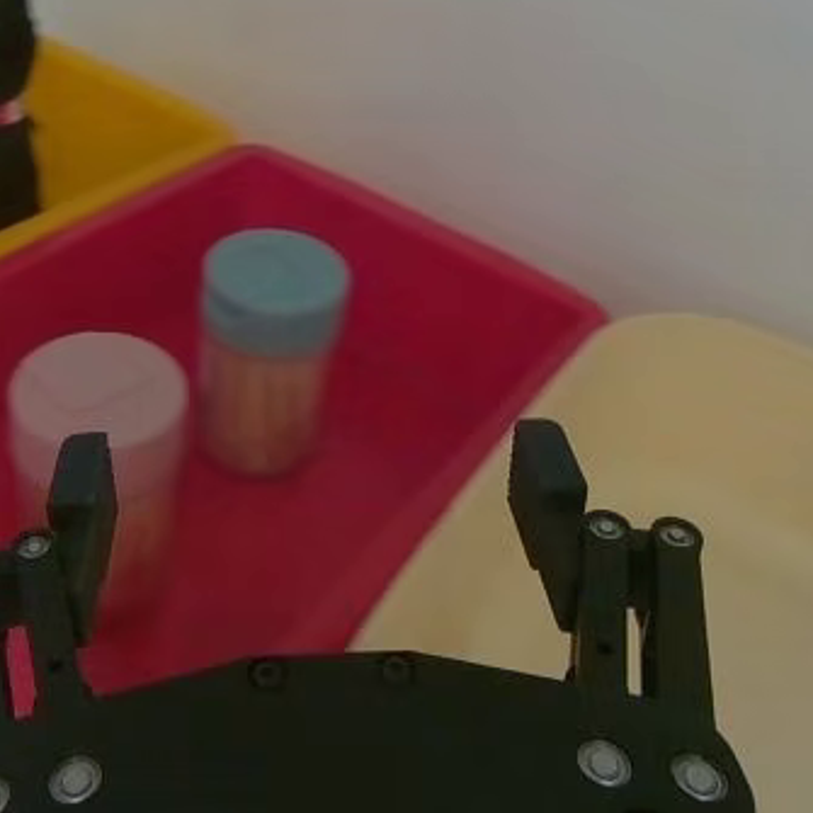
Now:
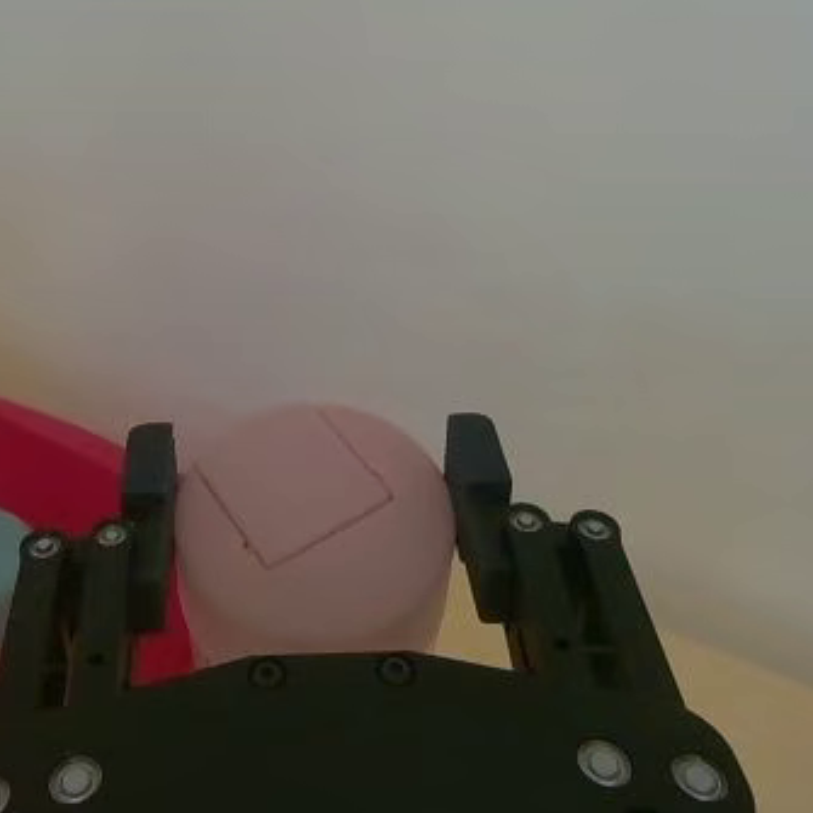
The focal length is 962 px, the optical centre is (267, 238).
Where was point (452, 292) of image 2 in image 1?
[778, 69]
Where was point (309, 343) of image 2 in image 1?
[595, 120]
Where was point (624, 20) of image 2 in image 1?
out of view
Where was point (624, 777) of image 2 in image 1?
on the gripper
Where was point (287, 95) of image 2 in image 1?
out of view
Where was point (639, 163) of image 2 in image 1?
out of view
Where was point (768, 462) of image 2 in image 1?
out of view
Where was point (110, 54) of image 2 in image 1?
out of view
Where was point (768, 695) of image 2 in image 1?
out of view
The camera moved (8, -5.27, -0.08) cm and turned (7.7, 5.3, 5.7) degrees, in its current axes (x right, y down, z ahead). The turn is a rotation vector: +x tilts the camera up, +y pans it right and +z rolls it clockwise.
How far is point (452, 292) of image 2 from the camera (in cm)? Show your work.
Match in image 1: (778, 69)
Lens distortion: small
Without the rotation = (778, 69) rotated by (-7.7, -5.3, -5.7) degrees = (650, 162)
Disparity in x = 650 - 452 = 198 px
Pixels from centre = 650 - 267 = 383 px
Depth = (focal length × move right - pixels from centre × move ahead) / disparity = (962 × 8 - 383 × (-0.08)) / 198 = (7696 - (-30.64)) / 198 = 7726.64 / 198 = 39.0 cm
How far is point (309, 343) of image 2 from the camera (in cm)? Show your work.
Match in image 1: (595, 120)
Lens distortion: small
Without the rotation = (595, 120) rotated by (-7.7, -5.3, -5.7) degrees = (489, 225)
Disparity in x = 489 - 309 = 180 px
Pixels from centre = 489 - 267 = 222 px
Depth = (focal length × move right - pixels from centre × move ahead) / disparity = (962 × 8 - 222 × (-0.08)) / 180 = (7696 - (-17.76)) / 180 = 7713.76 / 180 = 42.9 cm
